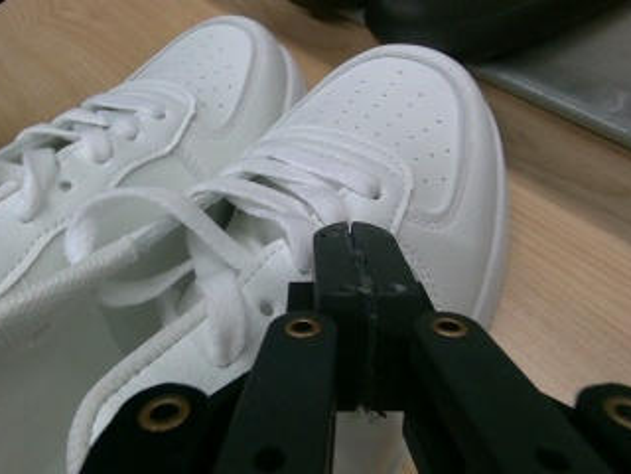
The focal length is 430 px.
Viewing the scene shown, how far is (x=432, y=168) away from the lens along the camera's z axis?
0.428ft

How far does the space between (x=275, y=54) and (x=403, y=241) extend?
131 millimetres

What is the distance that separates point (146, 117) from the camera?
180mm

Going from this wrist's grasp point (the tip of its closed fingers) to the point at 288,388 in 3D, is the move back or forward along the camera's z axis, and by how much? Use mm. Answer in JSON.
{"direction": "back", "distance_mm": 54}

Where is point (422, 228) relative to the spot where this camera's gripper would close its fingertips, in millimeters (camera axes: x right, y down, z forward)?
(22, -9, 8)

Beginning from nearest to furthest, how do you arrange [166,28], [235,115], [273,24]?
[235,115] → [273,24] → [166,28]

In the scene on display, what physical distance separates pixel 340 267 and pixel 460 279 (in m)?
0.054

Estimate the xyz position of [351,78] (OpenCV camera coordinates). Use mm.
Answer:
(15, -64, 172)

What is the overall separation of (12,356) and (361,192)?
92 millimetres

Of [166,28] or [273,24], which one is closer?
[273,24]

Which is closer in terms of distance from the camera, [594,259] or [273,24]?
[594,259]

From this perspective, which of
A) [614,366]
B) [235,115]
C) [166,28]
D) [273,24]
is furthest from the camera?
[166,28]

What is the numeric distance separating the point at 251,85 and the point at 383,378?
0.153m

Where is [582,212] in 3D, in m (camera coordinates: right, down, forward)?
(0.112, -0.010, 0.179)

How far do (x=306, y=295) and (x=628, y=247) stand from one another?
0.485 feet

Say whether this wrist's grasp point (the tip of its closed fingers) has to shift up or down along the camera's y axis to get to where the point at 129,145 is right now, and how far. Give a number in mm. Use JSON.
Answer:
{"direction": "up", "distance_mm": 43}

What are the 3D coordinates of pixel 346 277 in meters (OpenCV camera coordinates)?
(0.006, 0.008, 0.084)

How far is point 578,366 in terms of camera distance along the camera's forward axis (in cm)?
15.0

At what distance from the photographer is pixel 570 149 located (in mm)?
195

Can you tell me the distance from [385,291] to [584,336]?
11.7 cm

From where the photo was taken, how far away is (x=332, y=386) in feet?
0.194

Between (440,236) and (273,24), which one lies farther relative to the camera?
(273,24)

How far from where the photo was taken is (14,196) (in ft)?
0.465

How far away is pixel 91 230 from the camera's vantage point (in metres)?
0.117

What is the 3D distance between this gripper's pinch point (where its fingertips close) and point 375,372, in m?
0.040

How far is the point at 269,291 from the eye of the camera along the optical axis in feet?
0.335

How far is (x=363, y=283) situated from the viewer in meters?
0.082
